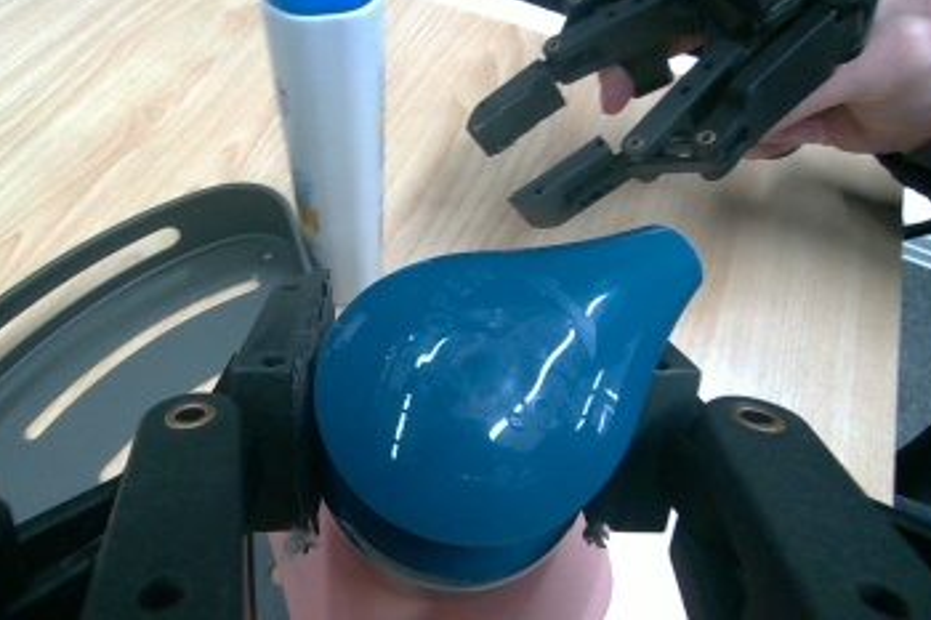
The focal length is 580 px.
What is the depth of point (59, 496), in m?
0.227
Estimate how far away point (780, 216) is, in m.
0.312
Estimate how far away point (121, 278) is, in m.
0.271
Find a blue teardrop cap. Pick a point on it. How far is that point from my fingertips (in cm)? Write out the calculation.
Where the fingertips would meet: at (435, 339), depth ≈ 11.4 cm
Blue teardrop cap: at (493, 349), depth ≈ 7.0 cm
Forward = object depth - fingertip depth = 7.0 - 11.4 = -4.4 cm
Right of the fingertips ≈ 0.3 cm
Down from the fingertips ≈ -0.2 cm
Total distance = sqrt(forward^2 + right^2 + down^2) = sqrt((-4.4)^2 + 0.3^2 + (-0.2)^2) = 4.4 cm
